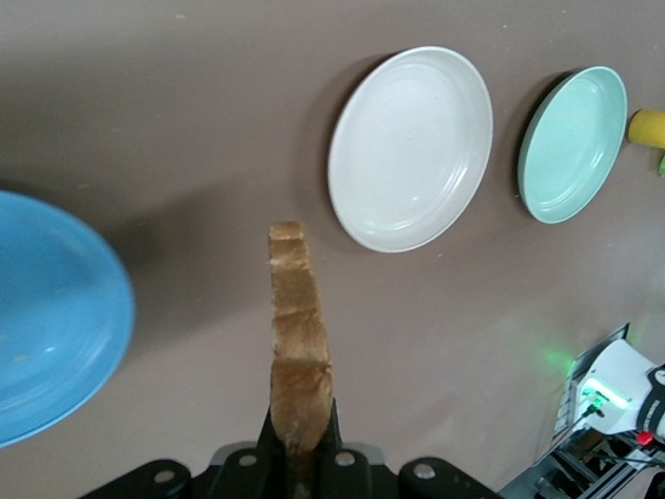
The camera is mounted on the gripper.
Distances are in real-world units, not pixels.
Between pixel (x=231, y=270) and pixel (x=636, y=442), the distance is 103 cm.
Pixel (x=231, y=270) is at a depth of 42 cm.
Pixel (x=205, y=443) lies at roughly 49 cm from the camera.
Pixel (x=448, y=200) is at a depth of 52 cm.
